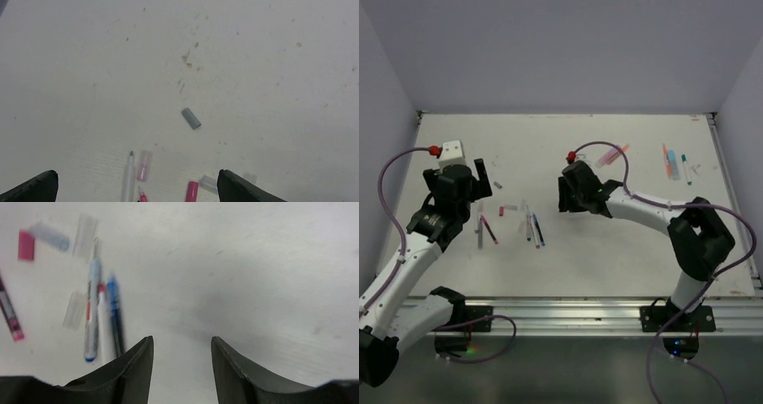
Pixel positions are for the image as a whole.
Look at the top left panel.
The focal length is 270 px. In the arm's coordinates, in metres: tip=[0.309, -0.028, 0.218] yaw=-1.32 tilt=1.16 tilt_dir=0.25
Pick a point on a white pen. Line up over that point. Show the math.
White pen: pixel (127, 198)
Spot straight below the gripper: (145, 201)
Error right in the image: about -0.023 m
Error up in the image: about 0.004 m
Image right, in the arm's axes = (cos(yaw), sin(yaw)) = (cos(-1.32), sin(-1.32)) = (0.248, -0.969)
Image up, in the arm's axes = (-sin(yaw), cos(yaw)) = (0.969, 0.248)
Move = error right * image right + error up * image up = -0.023 * (0.248, -0.969) + 0.004 * (0.969, 0.248) = (-0.002, 0.023) m
Target = tip + move = (0.309, -0.028) + (-0.002, 0.023) = (0.307, -0.005) m
Length of the move = sqrt((-0.002)^2 + 0.023^2) = 0.023 m
Lined up before the move (within 0.02 m)? 0.023 >= 0.02, so no
